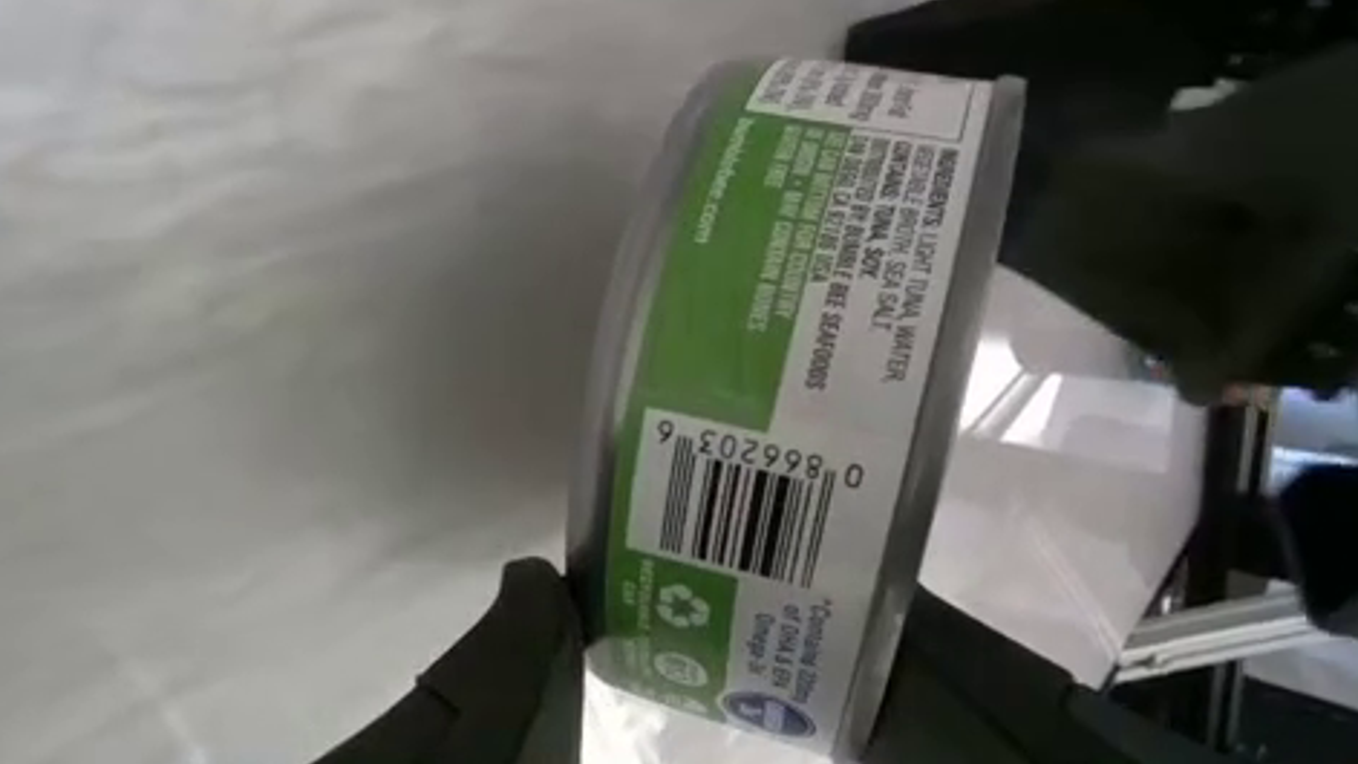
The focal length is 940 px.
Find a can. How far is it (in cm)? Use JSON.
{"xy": [808, 243], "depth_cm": 8.0}
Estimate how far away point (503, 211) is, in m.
0.13
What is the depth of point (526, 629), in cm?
8.6
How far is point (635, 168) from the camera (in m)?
0.15
